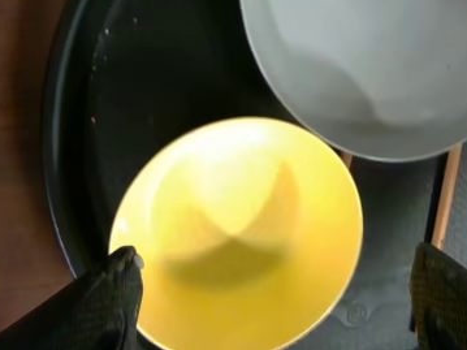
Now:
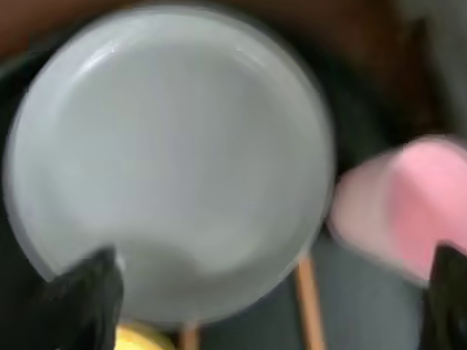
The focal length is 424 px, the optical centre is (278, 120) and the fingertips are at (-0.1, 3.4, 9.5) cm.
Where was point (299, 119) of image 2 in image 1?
out of view
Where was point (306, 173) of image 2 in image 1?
out of view
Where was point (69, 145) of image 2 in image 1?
out of view
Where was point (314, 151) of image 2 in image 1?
out of view
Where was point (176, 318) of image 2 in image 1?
[338, 145]
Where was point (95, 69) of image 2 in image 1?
out of view
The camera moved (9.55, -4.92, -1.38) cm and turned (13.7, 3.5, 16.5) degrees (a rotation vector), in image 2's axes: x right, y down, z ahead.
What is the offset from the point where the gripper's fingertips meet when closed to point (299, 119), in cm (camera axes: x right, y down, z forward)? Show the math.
In image 1: out of view, so can't triangulate
Depth by eye ≈ 29.1 cm
Right of the camera = (x - centre x) · depth / focal length = (299 - 278) · 29.1 / 424 = 1.4 cm
Down from the camera = (y - centre y) · depth / focal length = (119 - 120) · 29.1 / 424 = -0.1 cm
From the fingertips = (right, down, depth) - fingertips = (1.4, -0.1, 29.1) - (-0.1, 3.4, 9.5) = (1.5, -3.5, 19.6) cm
Would closing now pinch that exact spot? no
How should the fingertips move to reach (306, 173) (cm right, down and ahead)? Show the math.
In image 1: out of view, so can't triangulate
Depth by eye ≈ 28.6 cm
Right of the camera = (x - centre x) · depth / focal length = (306 - 278) · 28.6 / 424 = 1.9 cm
Down from the camera = (y - centre y) · depth / focal length = (173 - 120) · 28.6 / 424 = 3.6 cm
From the fingertips = (right, down, depth) - fingertips = (1.9, 3.6, 28.6) - (-0.1, 3.4, 9.5) = (2.0, 0.2, 19.1) cm
Would closing now pinch that exact spot? no
